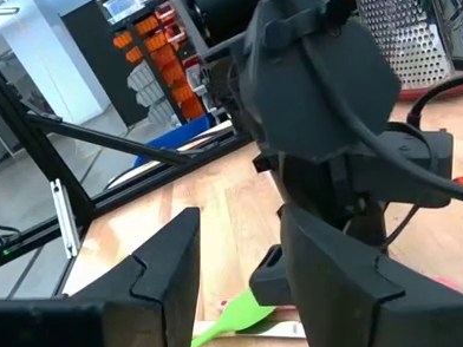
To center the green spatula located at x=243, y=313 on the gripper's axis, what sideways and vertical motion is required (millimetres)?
Right: 27 mm, down: 202 mm.
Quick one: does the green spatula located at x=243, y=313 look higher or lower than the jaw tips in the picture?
Lower.
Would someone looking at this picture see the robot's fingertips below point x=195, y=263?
No.
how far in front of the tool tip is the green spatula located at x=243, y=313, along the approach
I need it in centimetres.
18.3 cm.
